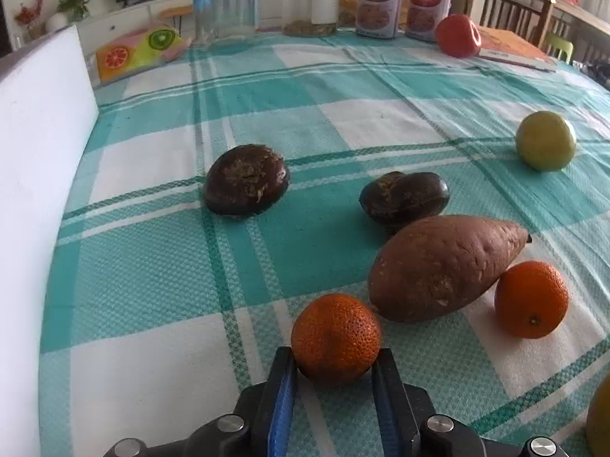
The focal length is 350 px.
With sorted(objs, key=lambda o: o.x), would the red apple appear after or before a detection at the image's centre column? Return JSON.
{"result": "after"}
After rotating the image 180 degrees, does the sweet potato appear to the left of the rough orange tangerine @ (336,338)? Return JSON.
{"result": "yes"}
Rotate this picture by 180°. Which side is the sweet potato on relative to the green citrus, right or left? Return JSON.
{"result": "right"}
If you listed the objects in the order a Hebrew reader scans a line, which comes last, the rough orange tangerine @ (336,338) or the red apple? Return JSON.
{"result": "the rough orange tangerine"}
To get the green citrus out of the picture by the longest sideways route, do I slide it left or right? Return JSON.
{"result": "left"}
